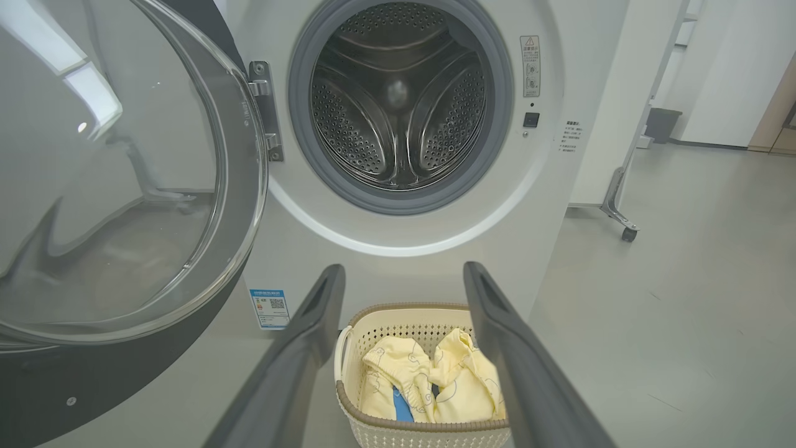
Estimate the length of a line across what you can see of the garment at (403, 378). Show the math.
True size: about 10.5 cm
Endpoints: (366, 377), (428, 380)
Size in pixels = sqrt((428 - 366)^2 + (380 - 377)^2) = 62 px
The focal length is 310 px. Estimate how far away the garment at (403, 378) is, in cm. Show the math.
Distance from the camera = focal length * true size / size in pixels = 310 * 10.5 / 62 = 52.5 cm
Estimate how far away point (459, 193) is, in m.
0.52
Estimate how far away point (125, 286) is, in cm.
27.2
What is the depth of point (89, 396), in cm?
25.5
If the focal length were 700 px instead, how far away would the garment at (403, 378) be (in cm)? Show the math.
Distance from the camera = focal length * true size / size in pixels = 700 * 10.5 / 62 = 118.5 cm
